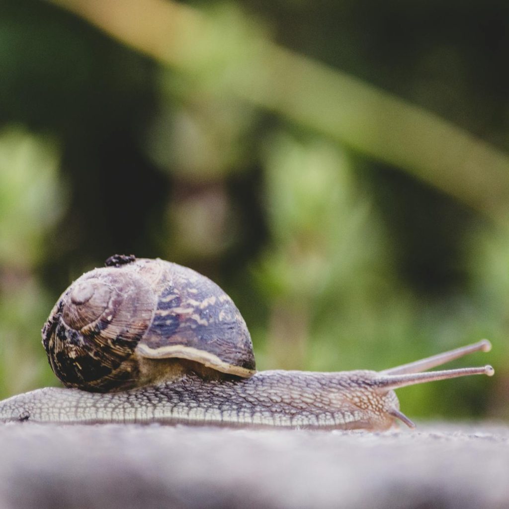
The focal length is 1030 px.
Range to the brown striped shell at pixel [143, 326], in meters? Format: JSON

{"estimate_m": 0.146}

